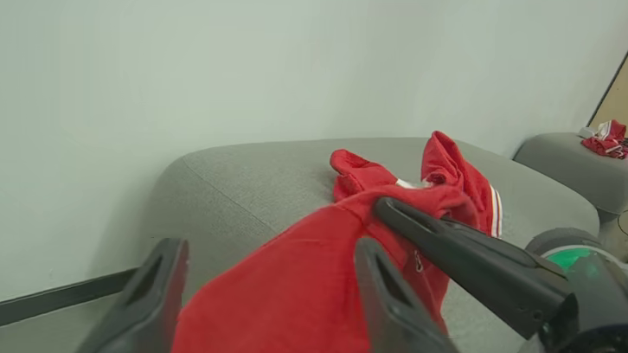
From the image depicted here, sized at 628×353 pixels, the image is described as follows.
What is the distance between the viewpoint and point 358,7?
909mm

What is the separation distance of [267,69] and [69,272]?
20.17 inches

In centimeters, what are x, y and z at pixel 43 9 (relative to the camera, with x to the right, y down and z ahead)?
(-32.7, -20.6, 49.7)

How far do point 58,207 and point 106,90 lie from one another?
7.70 inches

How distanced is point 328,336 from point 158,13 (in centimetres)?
58.5

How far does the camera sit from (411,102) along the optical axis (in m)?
1.256

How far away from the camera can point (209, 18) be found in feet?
2.207

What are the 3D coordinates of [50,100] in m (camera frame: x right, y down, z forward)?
(-0.354, -0.105, 0.541)

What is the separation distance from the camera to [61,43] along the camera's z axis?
526 millimetres

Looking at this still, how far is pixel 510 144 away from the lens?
2.190 metres

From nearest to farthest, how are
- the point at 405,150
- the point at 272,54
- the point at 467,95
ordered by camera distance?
the point at 272,54 < the point at 405,150 < the point at 467,95

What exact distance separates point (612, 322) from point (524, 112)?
7.000 ft

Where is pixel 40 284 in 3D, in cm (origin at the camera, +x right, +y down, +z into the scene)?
(-45.5, 17.6, 62.8)

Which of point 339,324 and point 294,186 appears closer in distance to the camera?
point 339,324

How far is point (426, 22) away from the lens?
44.00 inches

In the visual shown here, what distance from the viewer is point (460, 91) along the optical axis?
145.4cm

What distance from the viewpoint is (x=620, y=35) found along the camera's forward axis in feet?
8.476

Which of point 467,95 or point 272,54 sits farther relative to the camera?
point 467,95

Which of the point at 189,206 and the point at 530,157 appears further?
the point at 530,157

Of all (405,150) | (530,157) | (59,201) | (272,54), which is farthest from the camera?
(530,157)

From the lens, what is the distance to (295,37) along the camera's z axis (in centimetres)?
81.9

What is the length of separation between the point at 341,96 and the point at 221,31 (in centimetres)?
37.8

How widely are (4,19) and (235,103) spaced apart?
0.385 metres
